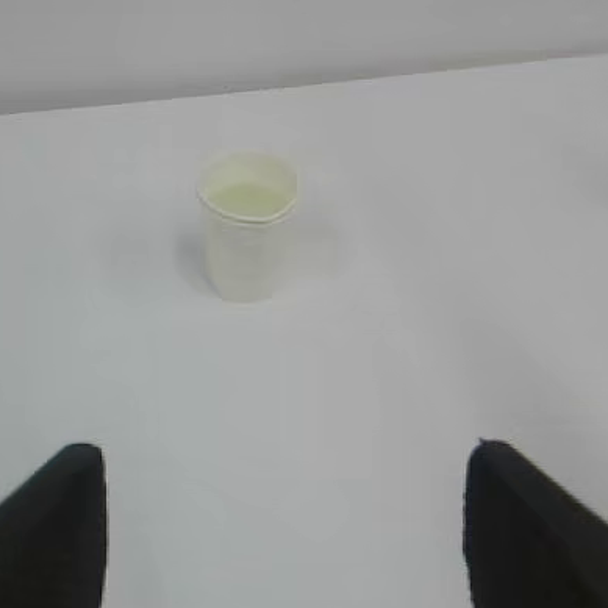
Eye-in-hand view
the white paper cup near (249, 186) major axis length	4 inches
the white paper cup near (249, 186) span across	2 inches
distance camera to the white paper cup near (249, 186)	20 inches
